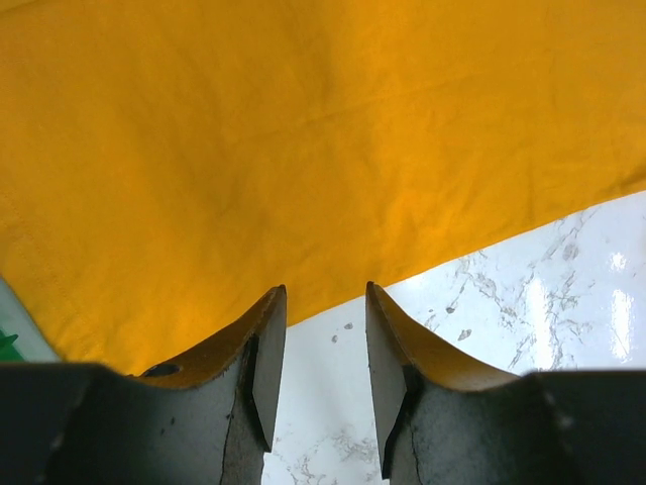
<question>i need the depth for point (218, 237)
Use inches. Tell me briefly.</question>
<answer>Point (218, 237) is at a depth of 8.3 inches.</answer>
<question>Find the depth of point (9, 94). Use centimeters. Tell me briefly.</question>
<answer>Looking through the camera, point (9, 94) is about 17.0 centimeters away.</answer>
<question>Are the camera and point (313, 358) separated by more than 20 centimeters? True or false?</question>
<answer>True.</answer>
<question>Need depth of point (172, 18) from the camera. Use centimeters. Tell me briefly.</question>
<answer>Point (172, 18) is at a depth of 17.4 centimeters.</answer>
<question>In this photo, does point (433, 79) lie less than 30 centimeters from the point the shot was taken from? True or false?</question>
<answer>True.</answer>
